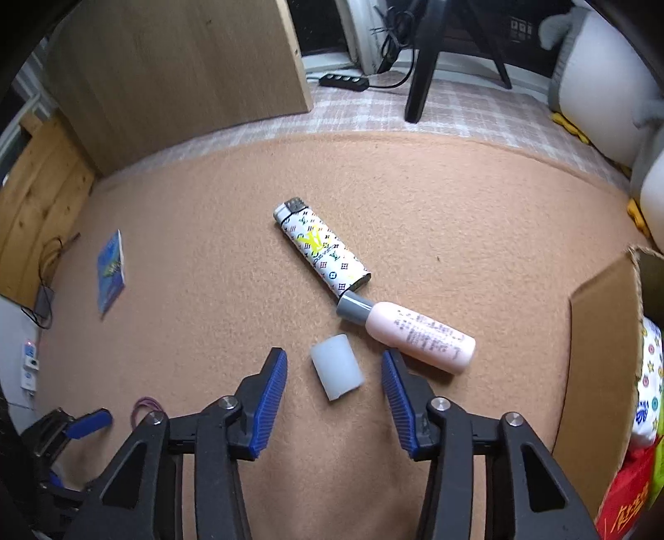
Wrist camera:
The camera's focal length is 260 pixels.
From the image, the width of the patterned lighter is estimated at 0.023 m.
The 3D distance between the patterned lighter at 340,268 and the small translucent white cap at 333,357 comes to 0.049 m.
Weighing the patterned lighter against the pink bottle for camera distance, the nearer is the pink bottle.
